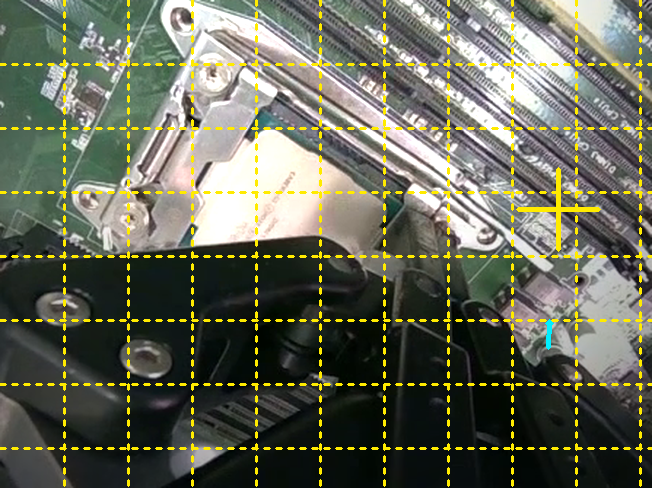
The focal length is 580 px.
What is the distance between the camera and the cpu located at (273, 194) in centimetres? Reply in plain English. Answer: That's 15.2 centimetres.
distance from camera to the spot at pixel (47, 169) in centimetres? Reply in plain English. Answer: The depth is 16.4 centimetres.
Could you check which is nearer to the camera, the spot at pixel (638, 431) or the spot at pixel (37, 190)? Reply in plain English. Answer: Should be the spot at pixel (638, 431).
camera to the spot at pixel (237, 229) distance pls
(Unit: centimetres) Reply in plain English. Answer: 15.8 centimetres or so.
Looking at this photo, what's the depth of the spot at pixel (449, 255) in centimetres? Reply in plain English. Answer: Estimated at 15.0 centimetres.
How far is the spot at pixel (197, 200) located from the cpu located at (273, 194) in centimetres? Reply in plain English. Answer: Around 2.0 centimetres.
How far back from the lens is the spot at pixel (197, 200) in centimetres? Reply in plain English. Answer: Roughly 15.5 centimetres from the viewpoint.
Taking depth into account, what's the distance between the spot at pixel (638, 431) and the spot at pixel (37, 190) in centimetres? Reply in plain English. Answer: 16.1 centimetres or so.
